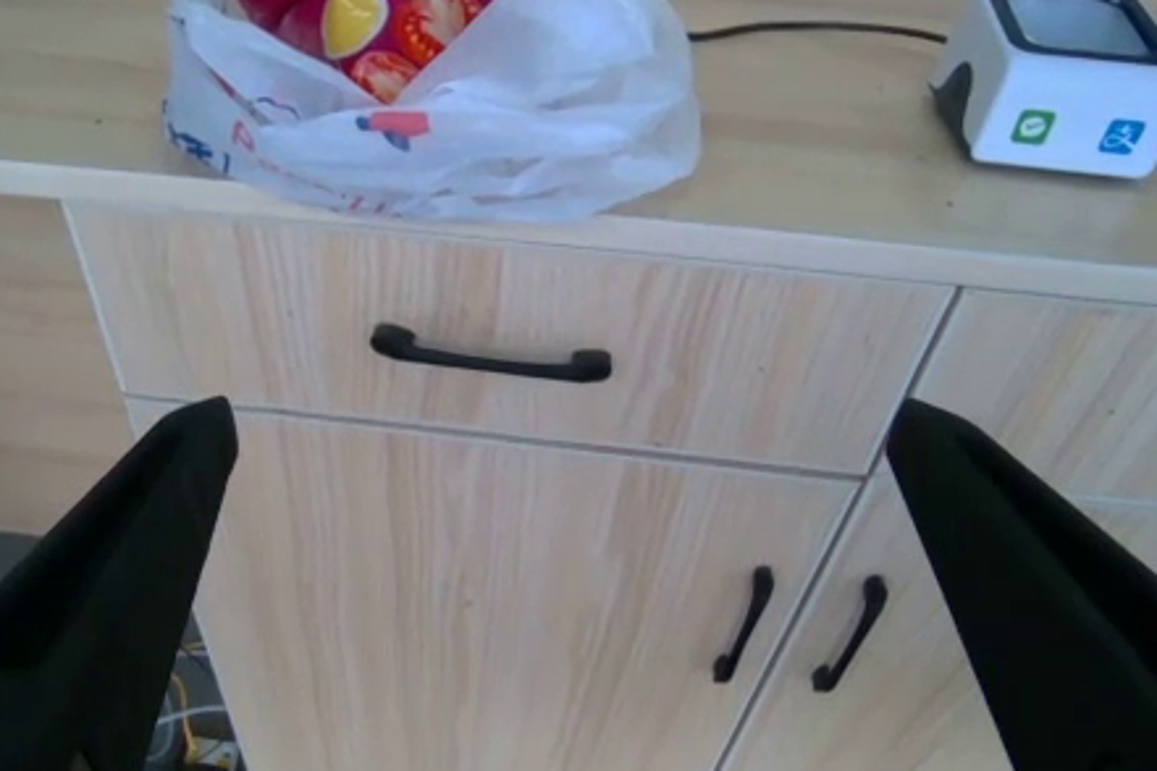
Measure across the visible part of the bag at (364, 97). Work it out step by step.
Physical size ≈ 24.5 cm
Opposite edges: (169, 97), (693, 97)
Apparent size = 693 - 169 = 524 px
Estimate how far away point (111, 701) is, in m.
0.087
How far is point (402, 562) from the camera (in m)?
0.605
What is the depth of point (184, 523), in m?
0.111
